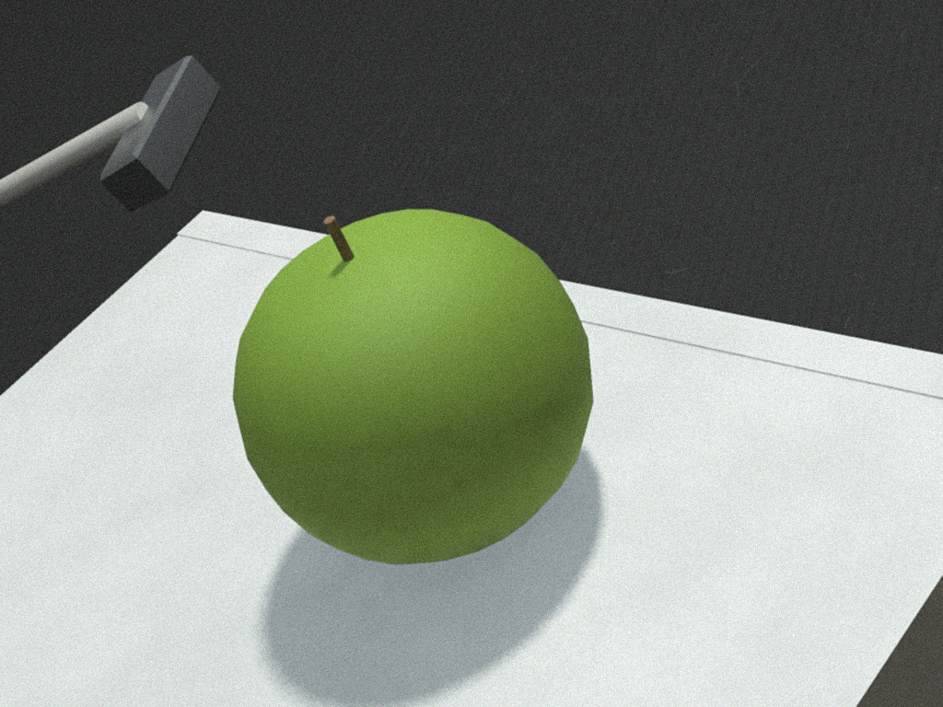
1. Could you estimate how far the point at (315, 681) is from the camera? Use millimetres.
364 millimetres
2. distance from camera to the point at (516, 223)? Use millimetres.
1148 millimetres
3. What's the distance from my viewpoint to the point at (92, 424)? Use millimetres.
475 millimetres
